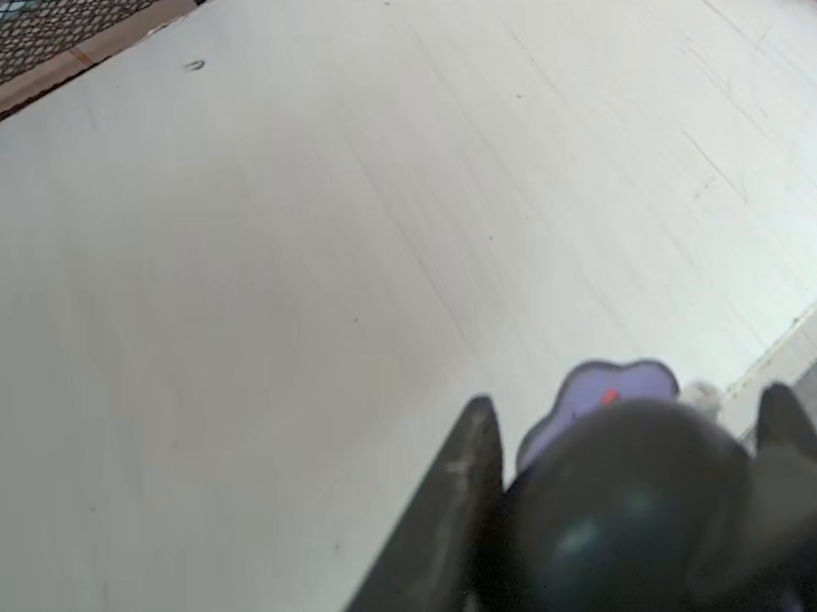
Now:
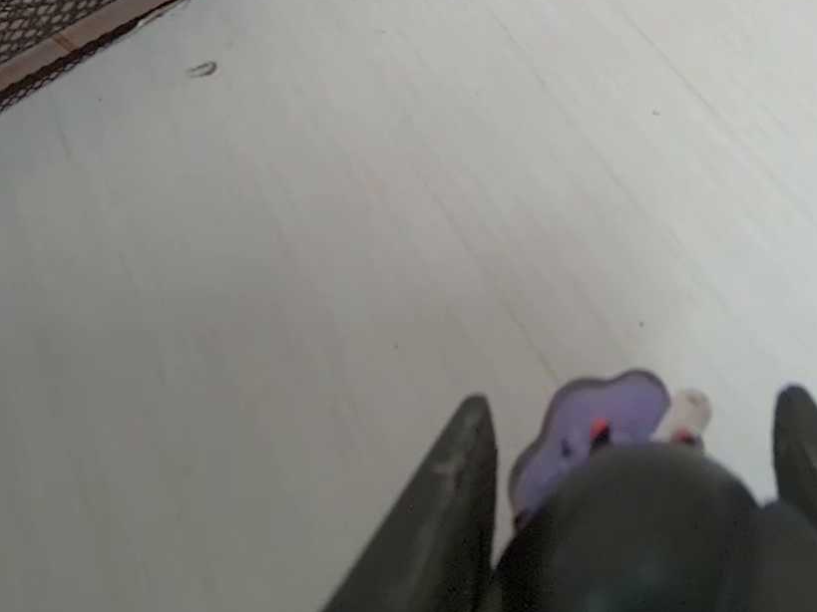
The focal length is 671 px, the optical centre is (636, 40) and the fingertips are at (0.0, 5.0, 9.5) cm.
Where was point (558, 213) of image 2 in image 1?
[442, 167]
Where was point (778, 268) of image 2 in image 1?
[591, 202]
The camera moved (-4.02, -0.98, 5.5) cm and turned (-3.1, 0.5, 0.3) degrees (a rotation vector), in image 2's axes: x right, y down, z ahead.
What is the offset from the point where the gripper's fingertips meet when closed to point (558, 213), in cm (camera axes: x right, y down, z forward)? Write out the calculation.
Same point in image 1: (442, 167)
Lens distortion: small
Corrected for the turn = (442, 167) rotated by (3.1, -0.5, -0.3) degrees = (438, 131)
Parallax in x = 438 - 558 = -120 px
Pixels from centre = 438 - 636 = -198 px
Depth = (focal length * move right - pixels from centre * move ahead) / parallax = (671 * (-4.02) - (-198) * 5.5) / (-120) = (-2697.42 - (-1089)) / (-120) = -1608.42 / (-120) = 13.4 cm
Right of the camera: about -1.6 cm
Down from the camera: about 3.2 cm
Offset = (right, down, depth) - fingertips = (-1.6, 3.2, 13.4) - (0.0, 5.0, 9.5) = (-1.6, -1.8, 3.9) cm
Between the fingers? no
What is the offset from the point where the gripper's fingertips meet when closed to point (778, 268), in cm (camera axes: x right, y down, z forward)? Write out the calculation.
Same point in image 1: (591, 202)
Lens distortion: small
Corrected for the turn = (591, 202) rotated by (3.1, -0.5, -0.3) degrees = (586, 164)
Parallax in x = 586 - 778 = -192 px
Pixels from centre = 586 - 636 = -50 px
Depth = (focal length * move right - pixels from centre * move ahead) / parallax = (671 * (-4.02) - (-50) * 5.5) / (-192) = (-2697.42 - (-275)) / (-192) = -2422.42 / (-192) = 12.6 cm
Right of the camera: about 2.7 cm
Down from the camera: about 4.0 cm
Offset = (right, down, depth) - fingertips = (2.7, 4.0, 12.6) - (0.0, 5.0, 9.5) = (2.7, -1.0, 3.1) cm
Between the fingers? no
